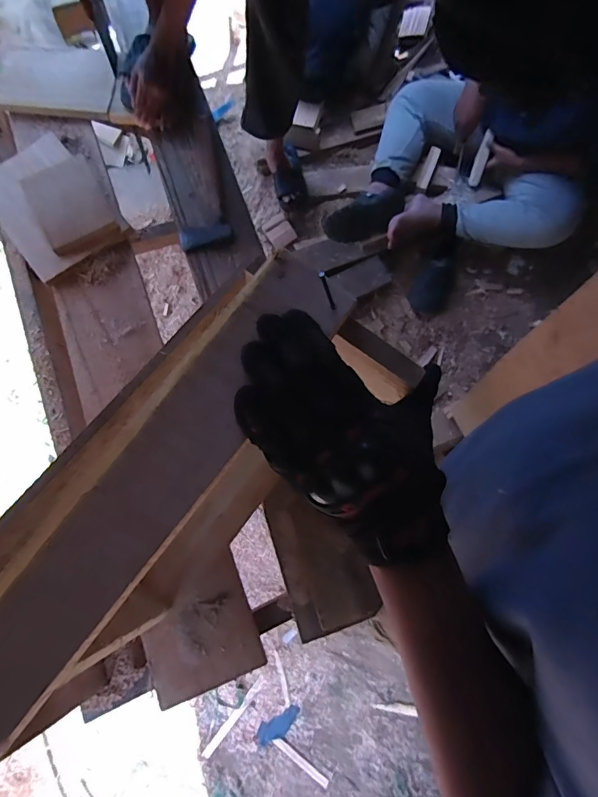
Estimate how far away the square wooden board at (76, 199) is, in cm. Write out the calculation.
Edges: (49, 167), (90, 248)
Real span ≈ 18.1 cm
Span in pixels = √((90 - 49)² + (248 - 167)²) = 91 px
Focal length ≈ 430 px
Distance = focal length × real span / span in pixels = 430 × 18.1 / 91 = 85.5 cm
